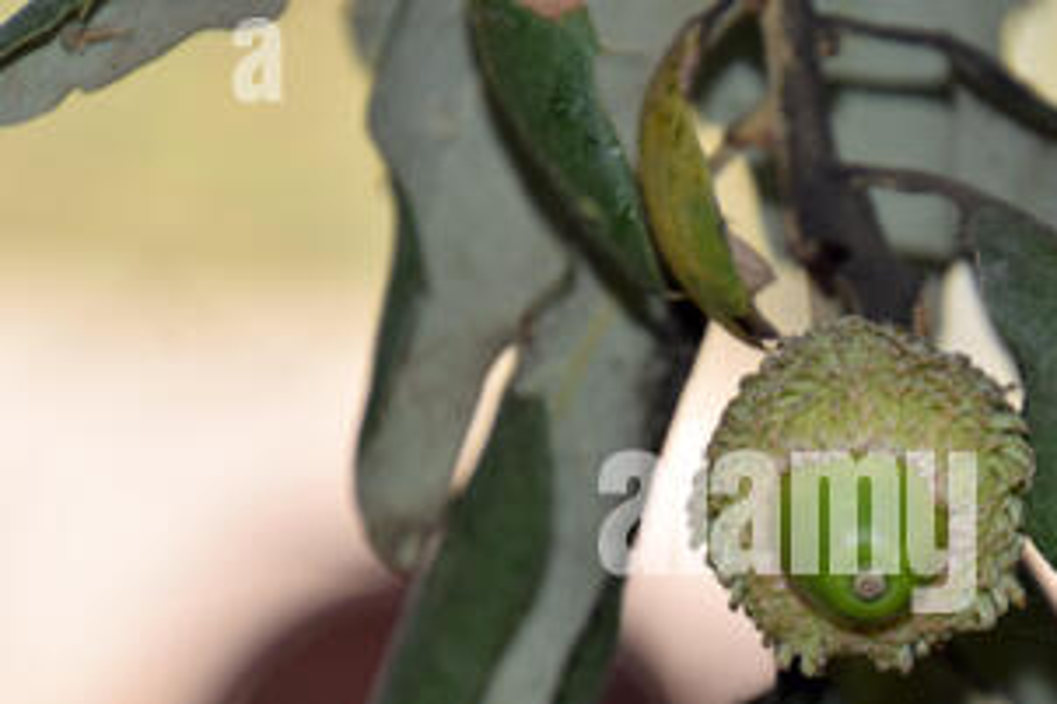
Estimate the true distance between the green acorn at 866,499 and the curled leaf at 694,197. No need to be exact.

2 cm.

would the green acorn at 866,499 be more than 3 cm across

No.

distance camera the green leaf at 491,646
No need to be exact.

21 cm.

Looking at this photo, what's the depth of the curled leaf at 694,197? No need to be exact.

17 cm.

